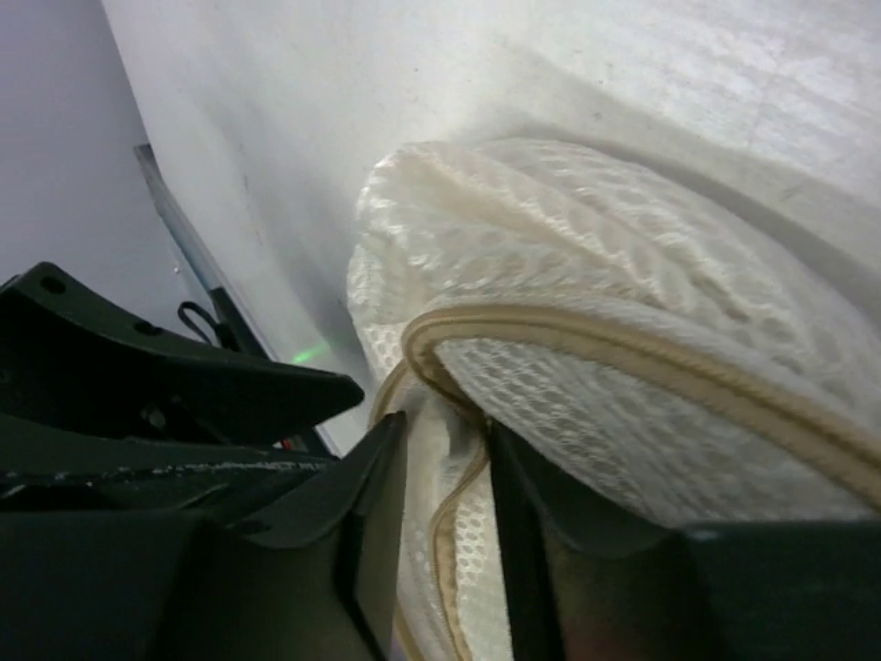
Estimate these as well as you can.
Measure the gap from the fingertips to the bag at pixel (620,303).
77 mm
